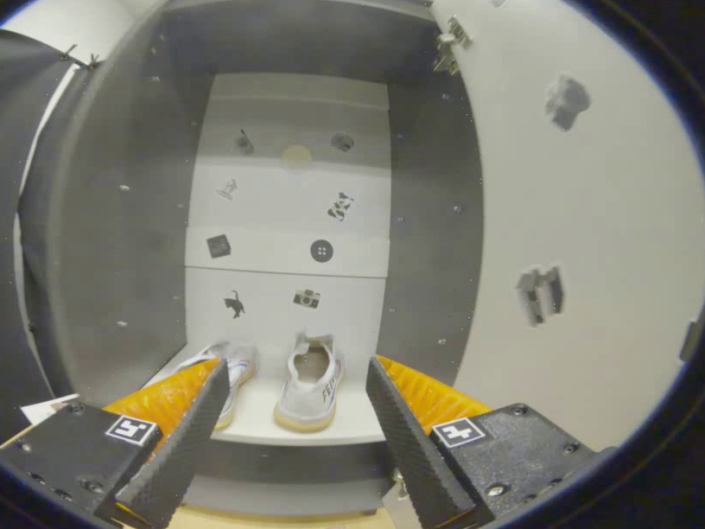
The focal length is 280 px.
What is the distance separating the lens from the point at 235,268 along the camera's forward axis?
16.36 inches

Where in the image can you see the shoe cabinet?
(115, 223)

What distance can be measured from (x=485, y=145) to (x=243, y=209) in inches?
14.33

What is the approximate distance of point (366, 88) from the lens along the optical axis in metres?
0.455

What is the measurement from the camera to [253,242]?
0.421 metres

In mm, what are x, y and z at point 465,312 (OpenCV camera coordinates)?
(111, 53, 250)

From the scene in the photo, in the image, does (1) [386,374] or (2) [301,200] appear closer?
(1) [386,374]

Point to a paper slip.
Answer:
(47, 408)

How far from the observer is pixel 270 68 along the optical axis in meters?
0.392

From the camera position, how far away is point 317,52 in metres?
0.342

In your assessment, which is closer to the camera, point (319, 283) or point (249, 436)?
point (249, 436)

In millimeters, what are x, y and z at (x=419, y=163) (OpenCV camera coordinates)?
(100, -158, 361)

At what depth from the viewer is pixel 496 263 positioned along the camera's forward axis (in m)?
0.214

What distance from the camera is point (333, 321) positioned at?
18.01 inches

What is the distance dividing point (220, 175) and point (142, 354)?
1.119 ft

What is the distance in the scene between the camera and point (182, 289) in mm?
388

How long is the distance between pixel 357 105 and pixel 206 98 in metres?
0.286

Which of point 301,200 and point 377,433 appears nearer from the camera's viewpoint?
point 377,433

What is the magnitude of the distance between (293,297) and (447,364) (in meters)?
0.273
